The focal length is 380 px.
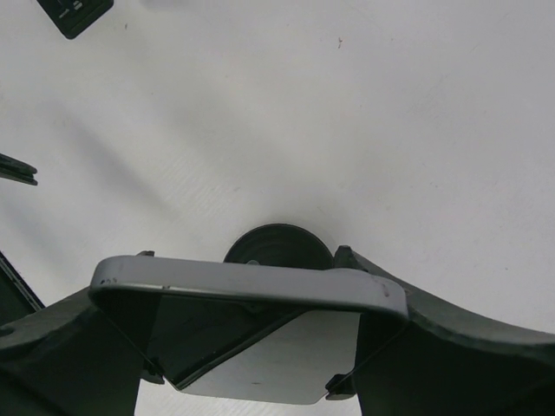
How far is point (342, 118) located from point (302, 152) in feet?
0.17

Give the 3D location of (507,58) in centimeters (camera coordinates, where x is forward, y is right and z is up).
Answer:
(37.5, 22.0, 14.4)

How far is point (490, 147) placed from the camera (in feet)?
1.20

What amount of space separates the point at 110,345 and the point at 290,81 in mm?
340

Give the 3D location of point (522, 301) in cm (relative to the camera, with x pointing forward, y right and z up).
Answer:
(34.4, 21.5, -8.2)

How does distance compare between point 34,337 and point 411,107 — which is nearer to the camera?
point 34,337

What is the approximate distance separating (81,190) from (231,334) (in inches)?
13.95

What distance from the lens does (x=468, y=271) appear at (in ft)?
1.15

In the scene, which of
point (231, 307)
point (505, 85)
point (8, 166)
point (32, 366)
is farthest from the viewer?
point (505, 85)

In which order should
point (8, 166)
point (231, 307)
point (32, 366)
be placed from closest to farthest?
point (32, 366)
point (231, 307)
point (8, 166)

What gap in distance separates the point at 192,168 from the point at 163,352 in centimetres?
29.0

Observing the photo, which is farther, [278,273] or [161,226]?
[161,226]

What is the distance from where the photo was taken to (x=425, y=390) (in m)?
0.07

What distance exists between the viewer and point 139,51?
1.324 ft

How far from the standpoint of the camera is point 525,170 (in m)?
0.36

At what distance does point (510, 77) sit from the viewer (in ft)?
1.22

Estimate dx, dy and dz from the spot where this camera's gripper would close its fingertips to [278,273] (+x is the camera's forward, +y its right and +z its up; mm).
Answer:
(-64, 13, 4)

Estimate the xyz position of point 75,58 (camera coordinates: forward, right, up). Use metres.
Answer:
(0.408, -0.230, 0.170)

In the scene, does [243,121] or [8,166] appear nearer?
[8,166]

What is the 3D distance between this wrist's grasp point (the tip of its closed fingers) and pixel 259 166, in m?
0.23

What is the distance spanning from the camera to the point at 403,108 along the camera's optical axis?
0.38m

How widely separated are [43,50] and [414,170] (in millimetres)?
428

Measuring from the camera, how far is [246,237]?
357 mm

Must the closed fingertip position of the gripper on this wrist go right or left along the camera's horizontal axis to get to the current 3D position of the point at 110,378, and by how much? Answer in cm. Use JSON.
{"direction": "left", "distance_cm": 3.2}

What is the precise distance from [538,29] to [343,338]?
41.7 centimetres

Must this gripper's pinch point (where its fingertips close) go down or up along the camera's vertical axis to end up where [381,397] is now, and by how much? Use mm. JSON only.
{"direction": "down", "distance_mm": 31}

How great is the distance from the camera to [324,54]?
1.274 ft
